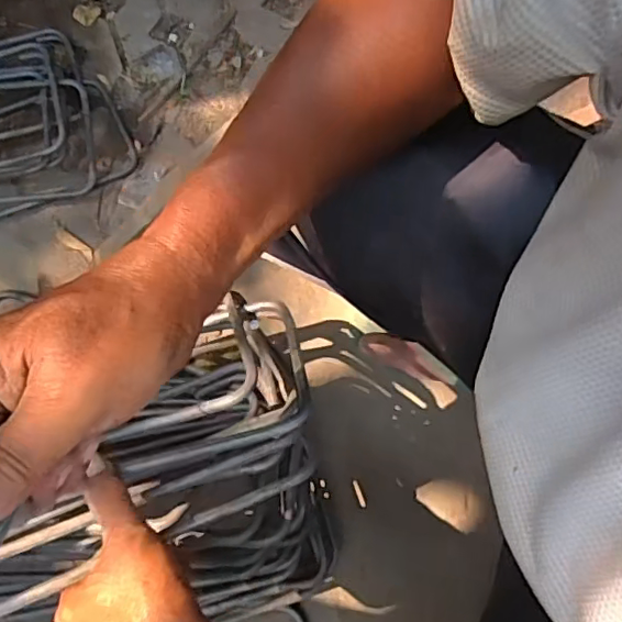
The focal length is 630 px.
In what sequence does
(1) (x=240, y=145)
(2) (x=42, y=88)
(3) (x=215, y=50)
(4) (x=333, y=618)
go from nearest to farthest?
(1) (x=240, y=145) < (4) (x=333, y=618) < (2) (x=42, y=88) < (3) (x=215, y=50)

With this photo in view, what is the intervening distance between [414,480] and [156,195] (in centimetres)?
39.2

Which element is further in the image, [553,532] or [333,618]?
[333,618]

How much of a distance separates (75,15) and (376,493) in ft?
2.242

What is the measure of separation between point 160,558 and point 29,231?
454 millimetres

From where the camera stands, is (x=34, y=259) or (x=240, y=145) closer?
(x=240, y=145)

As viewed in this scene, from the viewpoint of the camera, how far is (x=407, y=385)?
2.260 ft

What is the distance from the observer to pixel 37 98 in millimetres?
725

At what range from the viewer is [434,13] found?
11.18 inches

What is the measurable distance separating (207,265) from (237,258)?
0.062 feet

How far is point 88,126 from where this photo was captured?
0.706m

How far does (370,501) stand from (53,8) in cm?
70.7

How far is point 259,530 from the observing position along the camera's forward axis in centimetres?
47.9

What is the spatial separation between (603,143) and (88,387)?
243mm

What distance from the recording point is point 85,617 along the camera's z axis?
354 millimetres

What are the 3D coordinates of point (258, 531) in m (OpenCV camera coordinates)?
(-0.042, 0.166, 0.480)

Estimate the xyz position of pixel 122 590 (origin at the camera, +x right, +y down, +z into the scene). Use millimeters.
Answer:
(-106, 155, 347)

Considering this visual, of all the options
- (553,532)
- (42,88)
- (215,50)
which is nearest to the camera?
(553,532)

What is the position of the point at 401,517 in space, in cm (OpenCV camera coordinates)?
(8.9, 20.8, 65.6)

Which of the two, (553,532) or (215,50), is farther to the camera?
(215,50)

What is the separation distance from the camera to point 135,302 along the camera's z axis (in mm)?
232

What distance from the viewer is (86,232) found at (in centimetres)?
69.4

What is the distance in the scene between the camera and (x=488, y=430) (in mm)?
373
